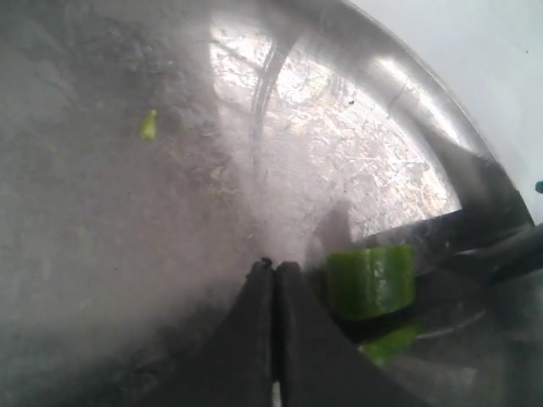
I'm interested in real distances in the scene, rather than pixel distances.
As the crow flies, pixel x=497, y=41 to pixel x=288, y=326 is 248 mm.
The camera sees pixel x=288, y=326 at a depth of 83 mm.
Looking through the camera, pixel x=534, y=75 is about 266 mm away.
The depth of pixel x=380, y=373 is 68 mm.
